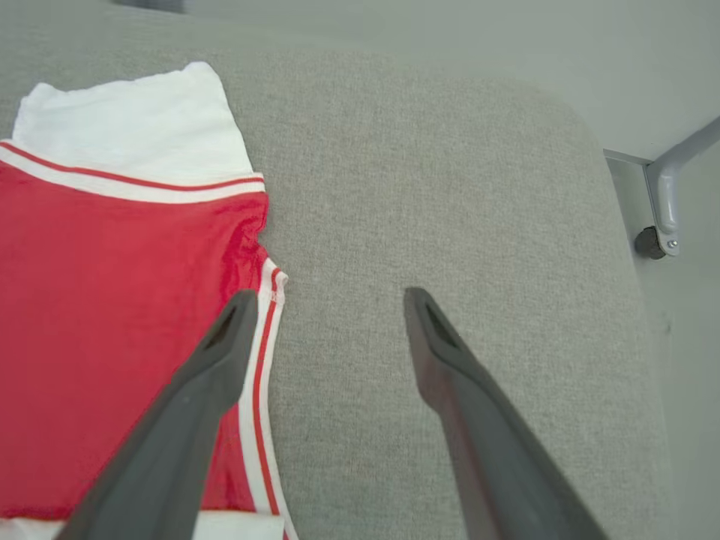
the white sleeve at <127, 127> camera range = 0.22 metres
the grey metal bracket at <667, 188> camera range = 0.79 metres
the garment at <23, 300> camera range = 0.17 metres
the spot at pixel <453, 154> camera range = 0.29 metres
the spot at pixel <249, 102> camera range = 0.26 metres
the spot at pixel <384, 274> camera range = 0.24 metres
